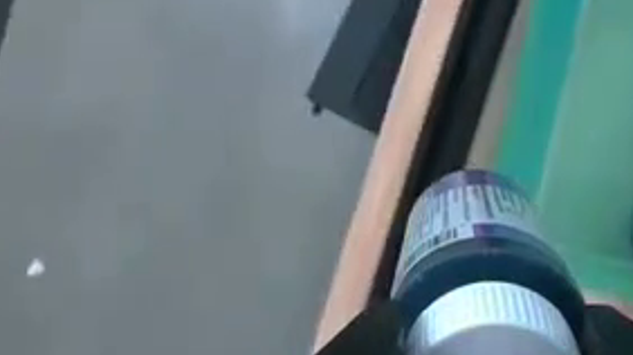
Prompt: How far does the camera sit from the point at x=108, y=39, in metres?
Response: 1.50 m

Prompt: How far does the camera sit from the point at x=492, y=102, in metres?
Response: 0.32 m

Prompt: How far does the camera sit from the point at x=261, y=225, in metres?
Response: 1.35 m

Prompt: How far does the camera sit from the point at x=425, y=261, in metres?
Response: 0.12 m

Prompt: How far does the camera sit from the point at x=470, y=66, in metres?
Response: 0.31 m

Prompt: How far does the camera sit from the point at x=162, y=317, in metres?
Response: 1.42 m

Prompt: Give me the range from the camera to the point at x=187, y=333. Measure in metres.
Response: 1.40 m

